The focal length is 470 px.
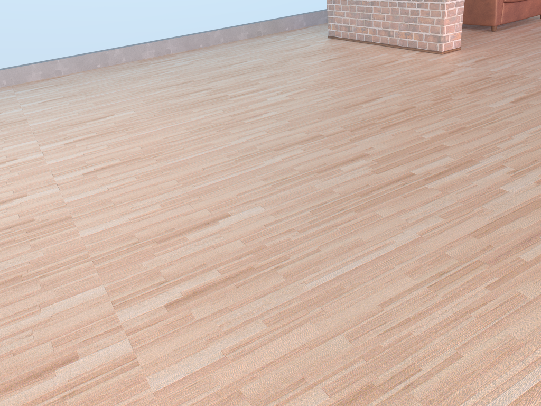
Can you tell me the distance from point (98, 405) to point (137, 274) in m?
0.46

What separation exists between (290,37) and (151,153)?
9.99 ft

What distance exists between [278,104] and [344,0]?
2.02 metres

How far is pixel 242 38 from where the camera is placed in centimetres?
503

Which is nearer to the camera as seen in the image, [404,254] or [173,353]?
[173,353]

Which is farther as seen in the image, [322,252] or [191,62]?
[191,62]

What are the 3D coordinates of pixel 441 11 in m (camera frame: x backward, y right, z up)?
(-3.40, 1.24, 1.39)

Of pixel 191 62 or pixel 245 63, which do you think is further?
pixel 191 62

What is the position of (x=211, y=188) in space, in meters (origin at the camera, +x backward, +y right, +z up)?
(-1.88, -0.24, 0.06)

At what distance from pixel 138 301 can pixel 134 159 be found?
110cm

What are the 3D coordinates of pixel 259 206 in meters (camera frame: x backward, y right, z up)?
(-1.70, -0.04, -0.01)

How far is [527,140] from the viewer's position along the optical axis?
199cm

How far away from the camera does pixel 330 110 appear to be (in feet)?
8.56

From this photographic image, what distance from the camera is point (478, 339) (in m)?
1.05

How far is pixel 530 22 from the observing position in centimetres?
427

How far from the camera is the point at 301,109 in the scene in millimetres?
2671

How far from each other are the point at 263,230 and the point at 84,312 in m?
0.60

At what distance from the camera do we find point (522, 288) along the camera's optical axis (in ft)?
3.89

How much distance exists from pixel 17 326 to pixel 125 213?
23.7 inches

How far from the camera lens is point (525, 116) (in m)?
2.23

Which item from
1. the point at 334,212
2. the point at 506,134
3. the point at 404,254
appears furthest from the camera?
the point at 506,134

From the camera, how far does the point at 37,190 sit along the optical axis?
204 centimetres

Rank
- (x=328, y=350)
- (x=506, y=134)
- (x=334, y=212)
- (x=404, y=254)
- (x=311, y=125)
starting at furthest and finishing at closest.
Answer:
(x=311, y=125) → (x=506, y=134) → (x=334, y=212) → (x=404, y=254) → (x=328, y=350)
